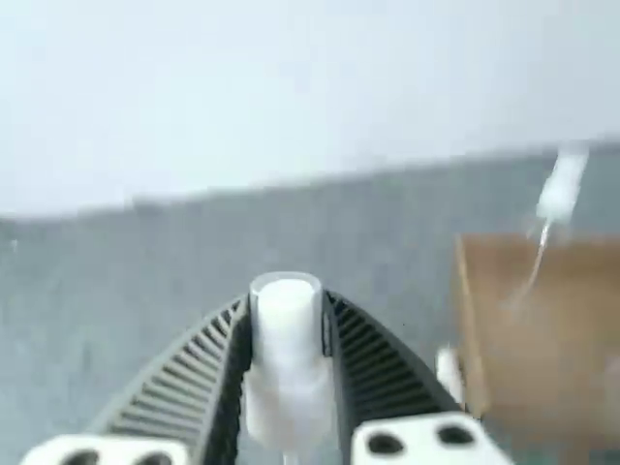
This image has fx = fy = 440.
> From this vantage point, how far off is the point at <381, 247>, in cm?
43.9cm
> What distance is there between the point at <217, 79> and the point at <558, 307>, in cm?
39.4cm
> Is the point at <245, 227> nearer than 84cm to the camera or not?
Yes
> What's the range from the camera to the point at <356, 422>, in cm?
8.3cm
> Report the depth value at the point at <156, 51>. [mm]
438mm
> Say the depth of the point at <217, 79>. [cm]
46.5cm
